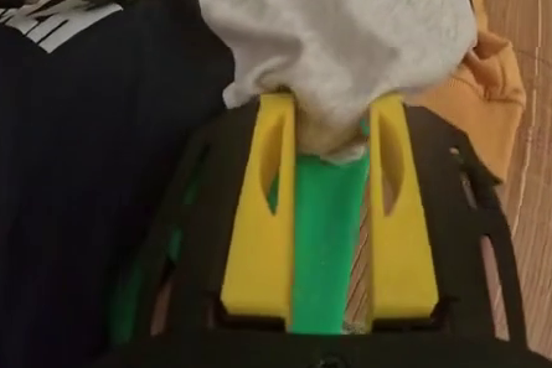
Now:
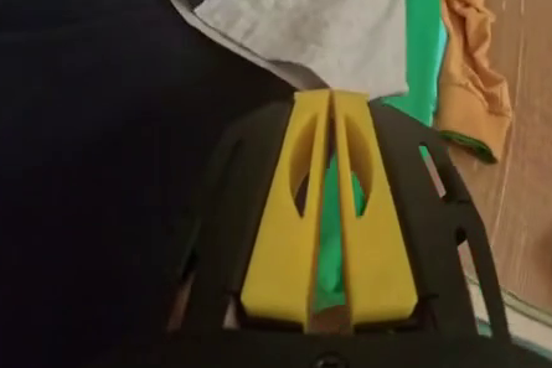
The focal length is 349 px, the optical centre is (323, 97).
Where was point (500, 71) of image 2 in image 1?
[504, 29]
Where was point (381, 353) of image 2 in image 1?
on the gripper
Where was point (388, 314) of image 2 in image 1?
on the gripper
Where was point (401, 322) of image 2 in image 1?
on the gripper
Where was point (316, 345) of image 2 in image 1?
on the gripper
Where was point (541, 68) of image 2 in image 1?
out of view
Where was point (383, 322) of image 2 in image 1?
on the gripper
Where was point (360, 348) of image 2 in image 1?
on the gripper
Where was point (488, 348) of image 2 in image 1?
on the gripper
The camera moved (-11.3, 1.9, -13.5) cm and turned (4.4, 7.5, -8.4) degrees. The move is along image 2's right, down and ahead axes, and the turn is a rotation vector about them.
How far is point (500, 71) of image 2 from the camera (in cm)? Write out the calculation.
In image 1: (504, 29)
Lens distortion: too large to triangulate
Estimated depth ≈ 48.7 cm
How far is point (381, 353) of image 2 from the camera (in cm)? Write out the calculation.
In image 1: it moves with the camera, so can't triangulate
Estimated depth ≈ 4.6 cm
